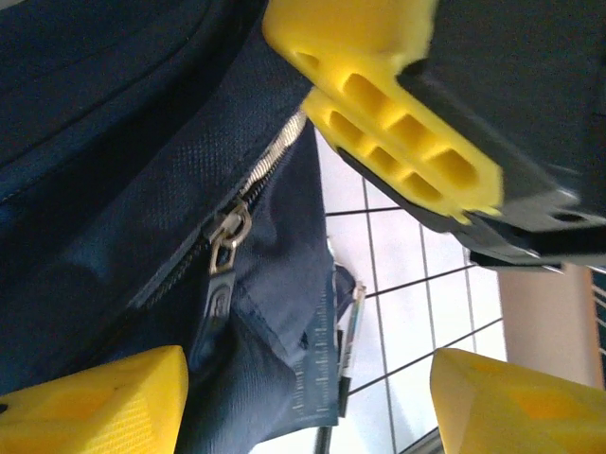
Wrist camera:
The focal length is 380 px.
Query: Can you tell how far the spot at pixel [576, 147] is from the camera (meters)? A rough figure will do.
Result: 0.06m
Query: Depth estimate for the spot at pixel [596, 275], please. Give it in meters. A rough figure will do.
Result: 0.57m
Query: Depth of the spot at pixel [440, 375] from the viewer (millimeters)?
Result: 88mm
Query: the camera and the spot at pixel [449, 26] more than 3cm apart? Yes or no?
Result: yes
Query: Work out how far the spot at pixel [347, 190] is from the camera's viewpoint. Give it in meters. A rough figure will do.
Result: 0.43m
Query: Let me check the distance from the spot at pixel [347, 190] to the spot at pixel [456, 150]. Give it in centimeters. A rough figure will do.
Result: 36cm
